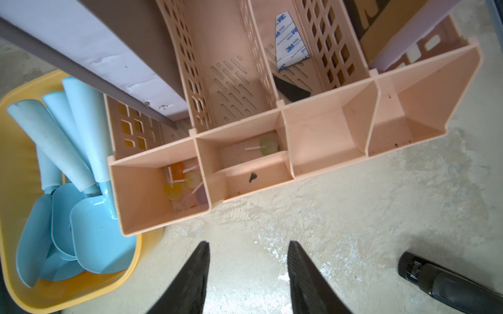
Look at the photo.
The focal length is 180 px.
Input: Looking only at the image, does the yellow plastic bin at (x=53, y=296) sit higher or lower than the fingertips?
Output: Lower
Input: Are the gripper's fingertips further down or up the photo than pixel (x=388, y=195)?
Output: Down
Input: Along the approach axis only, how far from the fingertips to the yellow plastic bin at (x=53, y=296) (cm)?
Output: Roughly 4.7 centimetres
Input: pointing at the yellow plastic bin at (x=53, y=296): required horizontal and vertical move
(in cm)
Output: Left: 22.1 centimetres / down: 13.3 centimetres
